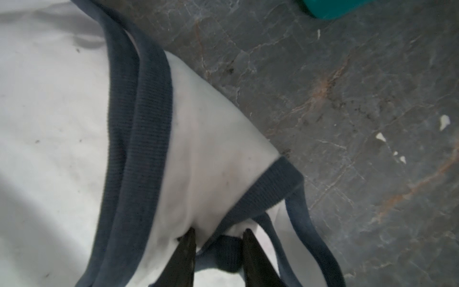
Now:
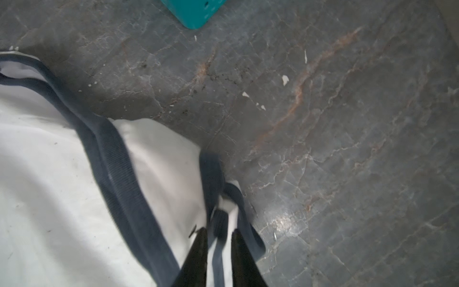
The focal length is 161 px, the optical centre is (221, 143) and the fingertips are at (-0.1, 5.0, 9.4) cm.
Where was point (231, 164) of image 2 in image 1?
[342, 233]
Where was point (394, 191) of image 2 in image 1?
out of view
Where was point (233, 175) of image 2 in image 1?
[342, 248]
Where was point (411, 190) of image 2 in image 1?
out of view
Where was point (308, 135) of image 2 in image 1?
[457, 207]
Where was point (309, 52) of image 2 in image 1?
out of view
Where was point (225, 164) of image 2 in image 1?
[333, 233]
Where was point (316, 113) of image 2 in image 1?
out of view
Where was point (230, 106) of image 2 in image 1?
[355, 151]
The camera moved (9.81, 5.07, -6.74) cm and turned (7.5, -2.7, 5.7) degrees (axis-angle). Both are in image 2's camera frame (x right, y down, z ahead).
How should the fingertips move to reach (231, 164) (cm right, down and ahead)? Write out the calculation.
Match in image 1: (342, 233)
Lens distortion: small
With the camera's turn undone = (342, 233) rotated by (-7.5, 2.7, -5.7) degrees = (376, 253)
Parallax in x = 376 - 231 = 145 px
Pixels from centre = 376 - 221 = 155 px
Depth = (focal length * move right - pixels from centre * move ahead) / parallax = (161 * 9.81 - 155 * (-6.74)) / 145 = (1579.41 - (-1044.7)) / 145 = 2624.11 / 145 = 18.1 cm
Right of the camera: about 1.2 cm
Down from the camera: about 2.2 cm
Offset = (right, down, depth) - fingertips = (1.2, 2.2, 18.1) - (-0.1, 5.0, 9.4) = (1.3, -2.8, 8.7) cm
Would closing now pinch that exact spot? no
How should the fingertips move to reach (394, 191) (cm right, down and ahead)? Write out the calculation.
Match in image 1: out of view, so can't triangulate
Depth by eye: about 17.4 cm
Right of the camera: about 18.9 cm
Down from the camera: about 4.8 cm
Offset = (right, down, depth) - fingertips = (18.9, 4.8, 17.4) - (-0.1, 5.0, 9.4) = (19.0, -0.2, 8.0) cm
Would closing now pinch that exact spot? no
